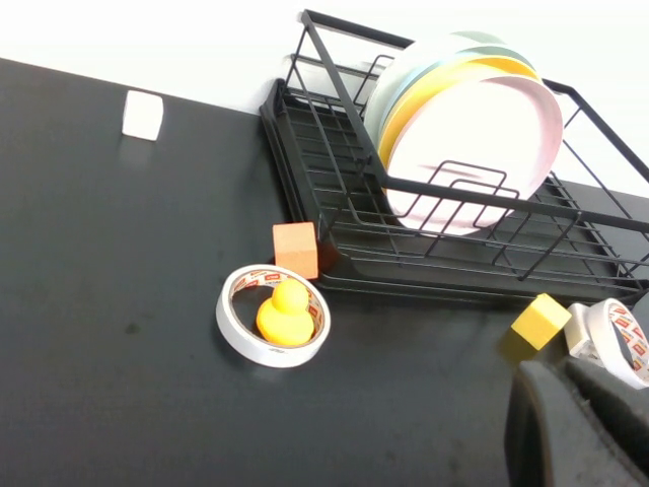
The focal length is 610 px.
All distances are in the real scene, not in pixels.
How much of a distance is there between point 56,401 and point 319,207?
293 millimetres

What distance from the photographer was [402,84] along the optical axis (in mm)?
623

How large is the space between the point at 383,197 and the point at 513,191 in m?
0.145

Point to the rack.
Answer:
(340, 96)

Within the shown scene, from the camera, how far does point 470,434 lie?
0.497 m

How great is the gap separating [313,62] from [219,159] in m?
0.183

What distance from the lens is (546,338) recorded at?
0.618m

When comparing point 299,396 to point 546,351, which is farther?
point 546,351

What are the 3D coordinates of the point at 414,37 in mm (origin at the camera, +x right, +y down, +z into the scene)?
(115, -265, 757)

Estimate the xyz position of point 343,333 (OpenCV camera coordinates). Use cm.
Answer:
(1.9, 7.0, 52.5)

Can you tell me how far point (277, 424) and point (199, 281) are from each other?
13.9 centimetres

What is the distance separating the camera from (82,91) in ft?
2.082

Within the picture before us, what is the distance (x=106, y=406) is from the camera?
1.292 feet

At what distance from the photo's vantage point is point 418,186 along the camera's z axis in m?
0.507

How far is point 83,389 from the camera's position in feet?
1.300

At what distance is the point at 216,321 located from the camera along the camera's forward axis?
48.1 centimetres

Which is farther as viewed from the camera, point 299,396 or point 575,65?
point 575,65
